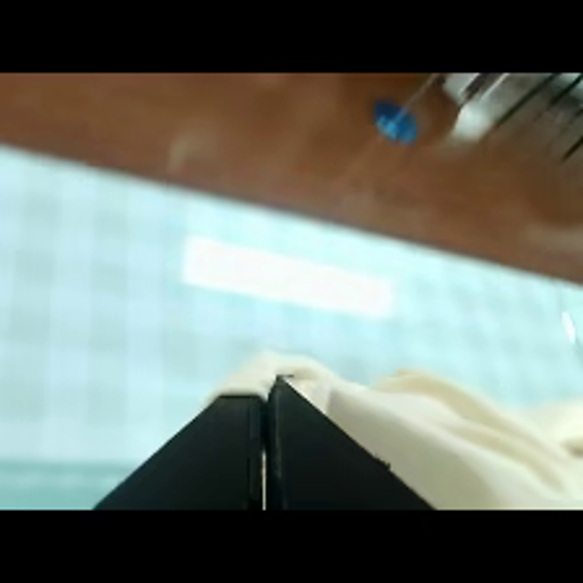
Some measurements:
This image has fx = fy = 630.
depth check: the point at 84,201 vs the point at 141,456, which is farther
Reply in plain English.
Of the point at 84,201 and the point at 141,456, the more remote from the camera is the point at 84,201.

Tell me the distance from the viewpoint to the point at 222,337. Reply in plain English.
The depth of the point at 222,337 is 0.707 meters.

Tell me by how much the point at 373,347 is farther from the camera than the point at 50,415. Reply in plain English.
The extra depth of the point at 373,347 over the point at 50,415 is 0.236 meters.

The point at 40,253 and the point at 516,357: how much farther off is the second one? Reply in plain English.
The extra depth of the point at 516,357 over the point at 40,253 is 0.271 meters.

